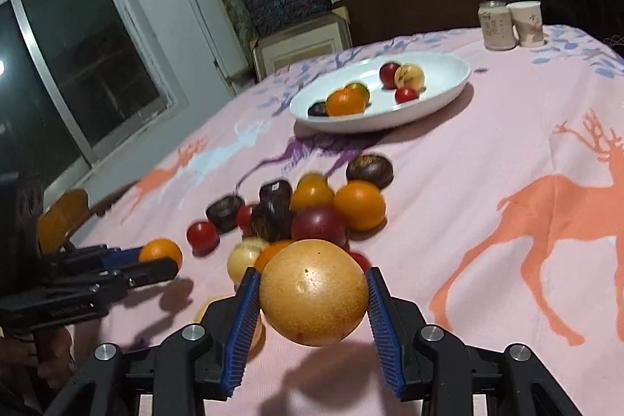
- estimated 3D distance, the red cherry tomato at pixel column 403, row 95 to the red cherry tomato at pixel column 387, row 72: 93 mm.
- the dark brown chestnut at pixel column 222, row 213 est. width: 37 mm.
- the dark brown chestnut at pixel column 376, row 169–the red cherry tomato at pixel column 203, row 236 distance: 167 mm.
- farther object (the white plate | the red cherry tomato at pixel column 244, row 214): The white plate.
